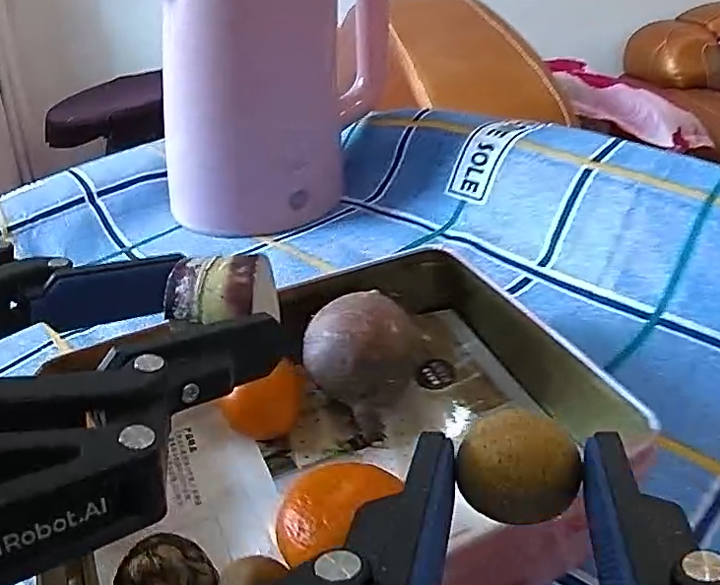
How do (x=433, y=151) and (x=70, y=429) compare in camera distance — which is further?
(x=433, y=151)

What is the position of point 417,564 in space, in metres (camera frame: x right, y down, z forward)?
(0.007, 0.040, 0.083)

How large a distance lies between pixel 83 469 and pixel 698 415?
241mm

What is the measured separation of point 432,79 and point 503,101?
14.0 centimetres

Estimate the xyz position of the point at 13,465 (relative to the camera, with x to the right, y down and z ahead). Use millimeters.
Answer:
(-67, 31, 96)

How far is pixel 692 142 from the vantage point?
4.375ft

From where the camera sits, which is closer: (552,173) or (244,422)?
(244,422)

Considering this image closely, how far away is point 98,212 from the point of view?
17.57 inches

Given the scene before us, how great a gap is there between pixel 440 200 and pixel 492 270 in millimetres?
85

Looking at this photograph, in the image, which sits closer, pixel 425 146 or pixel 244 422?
pixel 244 422

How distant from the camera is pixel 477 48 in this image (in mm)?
1098

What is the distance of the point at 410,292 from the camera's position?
0.930 feet

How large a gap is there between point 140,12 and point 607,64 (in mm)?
1875

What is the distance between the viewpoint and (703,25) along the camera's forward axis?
197.1 cm

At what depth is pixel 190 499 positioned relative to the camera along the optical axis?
224 mm

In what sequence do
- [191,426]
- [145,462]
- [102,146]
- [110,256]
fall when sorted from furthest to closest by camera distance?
1. [102,146]
2. [110,256]
3. [191,426]
4. [145,462]

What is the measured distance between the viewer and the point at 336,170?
44.5 centimetres

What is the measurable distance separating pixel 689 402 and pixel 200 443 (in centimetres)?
21.8

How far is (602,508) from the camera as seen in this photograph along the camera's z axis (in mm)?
92

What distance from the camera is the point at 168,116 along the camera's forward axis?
0.41 metres

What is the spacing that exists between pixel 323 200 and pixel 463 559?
1.068ft

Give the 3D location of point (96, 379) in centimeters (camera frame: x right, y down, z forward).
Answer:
(-5.9, 1.8, 12.3)

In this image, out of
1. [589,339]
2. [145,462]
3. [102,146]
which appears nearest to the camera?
[145,462]
